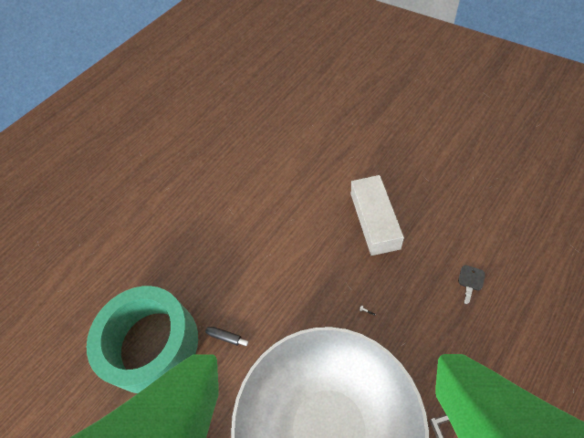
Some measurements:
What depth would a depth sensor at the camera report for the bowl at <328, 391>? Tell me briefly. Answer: Close to 0.430 metres.
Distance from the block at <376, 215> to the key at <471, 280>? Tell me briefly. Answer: That's roughly 0.132 metres.
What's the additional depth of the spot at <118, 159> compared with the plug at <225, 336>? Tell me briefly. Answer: It's 0.178 metres farther away.
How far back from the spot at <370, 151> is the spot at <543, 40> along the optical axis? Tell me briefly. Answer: I'd say 1.243 metres.
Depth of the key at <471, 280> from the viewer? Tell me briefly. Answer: Roughly 0.479 metres from the viewpoint.
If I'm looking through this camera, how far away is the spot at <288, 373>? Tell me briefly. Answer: 0.431 metres, roughly.
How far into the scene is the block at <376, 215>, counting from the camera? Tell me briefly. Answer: Close to 0.505 metres.
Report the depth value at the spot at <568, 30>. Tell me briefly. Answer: 1.860 metres, roughly.
